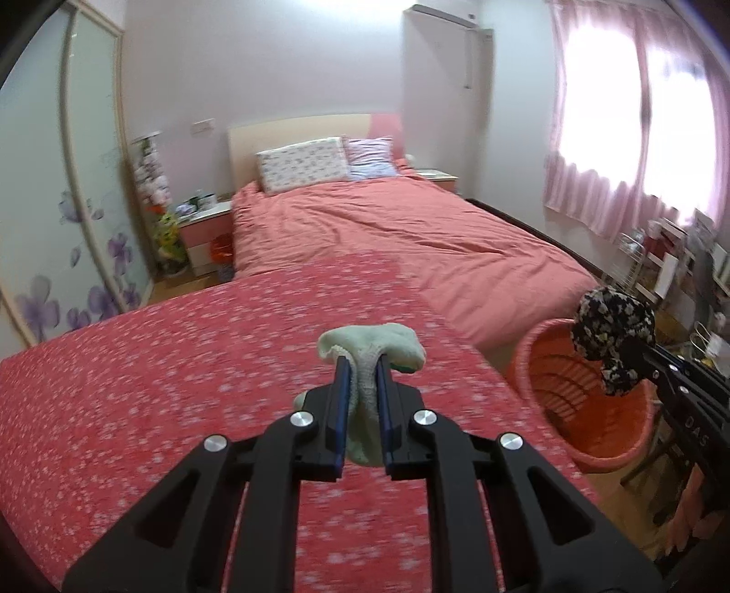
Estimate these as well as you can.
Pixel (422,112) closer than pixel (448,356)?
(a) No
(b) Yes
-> (a)
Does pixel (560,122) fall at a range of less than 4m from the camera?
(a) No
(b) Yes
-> (b)
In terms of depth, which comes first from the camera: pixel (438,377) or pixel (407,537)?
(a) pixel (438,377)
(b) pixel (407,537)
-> (b)
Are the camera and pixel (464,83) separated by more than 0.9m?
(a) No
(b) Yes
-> (b)
